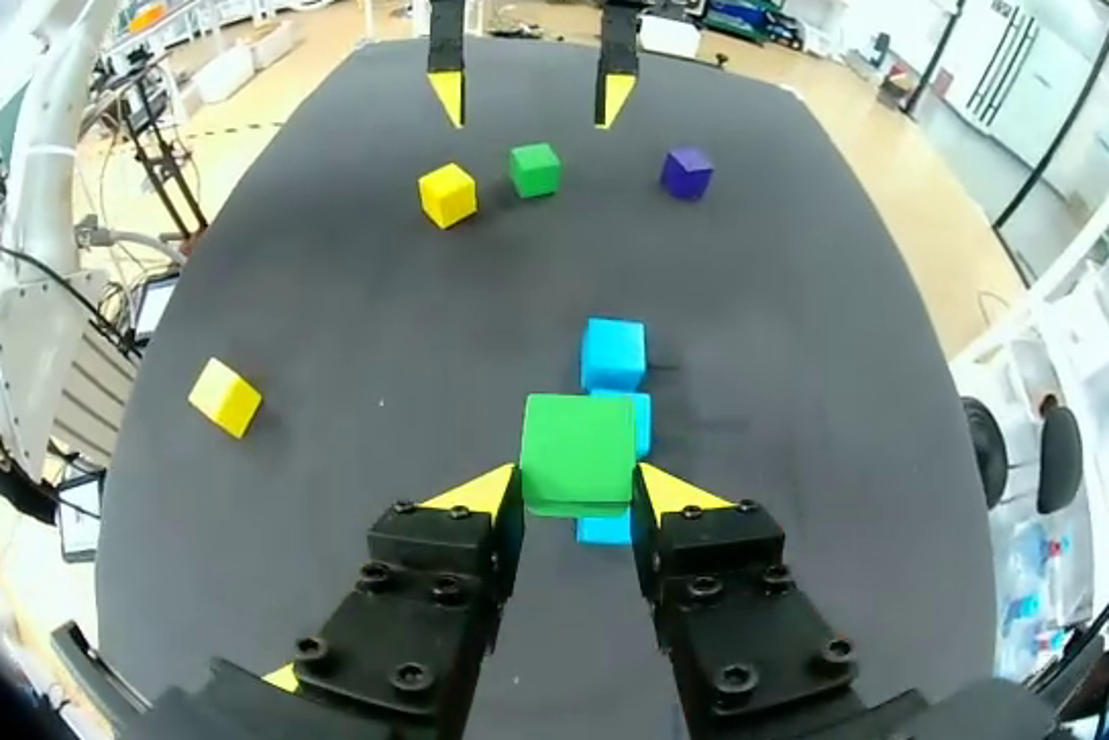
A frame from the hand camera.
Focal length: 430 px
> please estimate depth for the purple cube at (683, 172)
The camera is 33.5 cm from the purple cube at (683, 172).
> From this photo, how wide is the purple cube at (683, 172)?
Maybe 4.1 cm.
